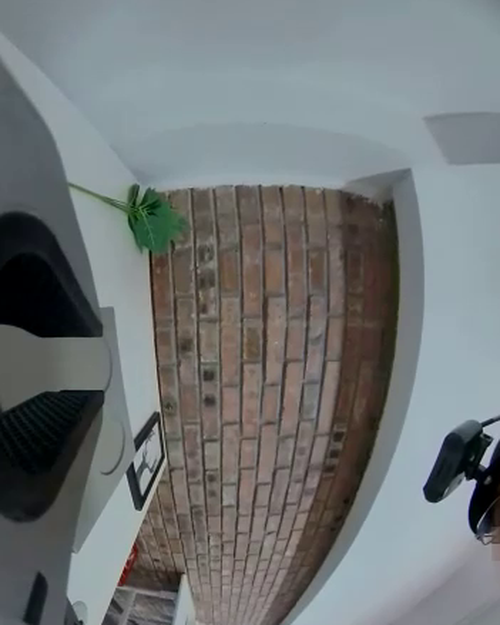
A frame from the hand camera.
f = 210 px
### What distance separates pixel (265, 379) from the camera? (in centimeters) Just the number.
58.1

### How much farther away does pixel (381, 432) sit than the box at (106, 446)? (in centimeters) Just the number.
37.5

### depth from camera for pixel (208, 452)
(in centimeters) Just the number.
56.4

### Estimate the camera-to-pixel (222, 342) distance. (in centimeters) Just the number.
56.3

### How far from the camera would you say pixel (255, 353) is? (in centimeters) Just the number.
57.5

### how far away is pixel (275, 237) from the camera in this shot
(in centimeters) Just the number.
57.4

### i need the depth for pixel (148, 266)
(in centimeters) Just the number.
52.4

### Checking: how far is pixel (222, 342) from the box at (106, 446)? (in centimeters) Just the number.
39.8

